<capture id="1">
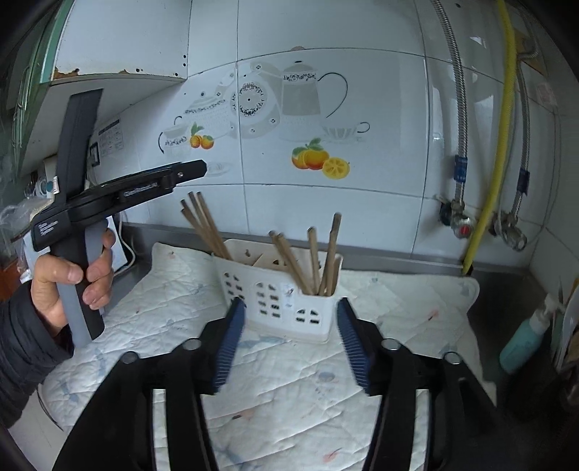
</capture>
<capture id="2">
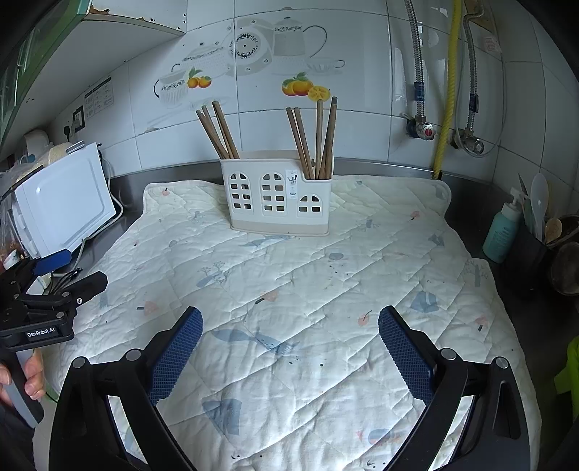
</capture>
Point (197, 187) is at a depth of 0.499 m.
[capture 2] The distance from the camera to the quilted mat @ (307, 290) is 0.295 m.
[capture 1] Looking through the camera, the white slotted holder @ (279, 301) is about 0.323 m away.
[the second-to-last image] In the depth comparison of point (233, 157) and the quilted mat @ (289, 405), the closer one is the quilted mat @ (289, 405).
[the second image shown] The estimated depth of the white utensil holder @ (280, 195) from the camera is 0.371 m.
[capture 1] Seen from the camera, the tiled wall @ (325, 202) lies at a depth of 0.386 m.
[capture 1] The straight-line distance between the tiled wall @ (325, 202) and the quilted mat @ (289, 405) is 0.332 m.
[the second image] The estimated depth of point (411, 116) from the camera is 0.365 m.
